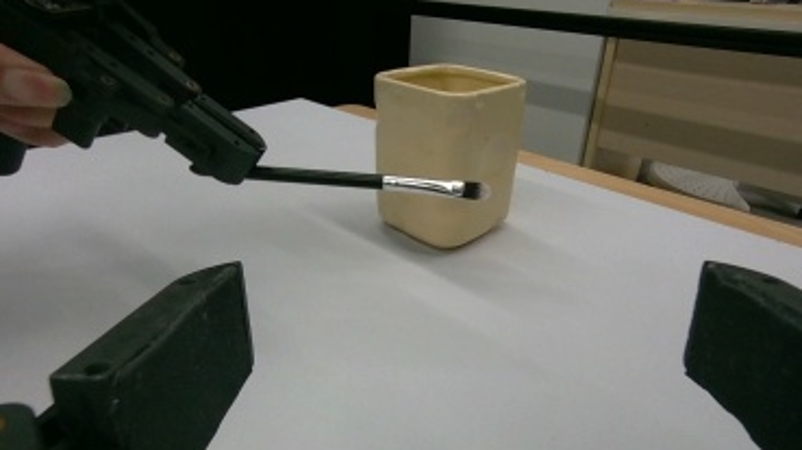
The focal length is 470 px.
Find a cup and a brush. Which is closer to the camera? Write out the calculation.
Cup: pixel (448, 105), depth ~ 27.4 cm
Brush: pixel (333, 179), depth ~ 23.8 cm
Depths: 23.8 < 27.4
Closer to the camera: brush
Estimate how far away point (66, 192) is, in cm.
39.3
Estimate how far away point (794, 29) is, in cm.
102.4
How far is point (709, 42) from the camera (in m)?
0.92
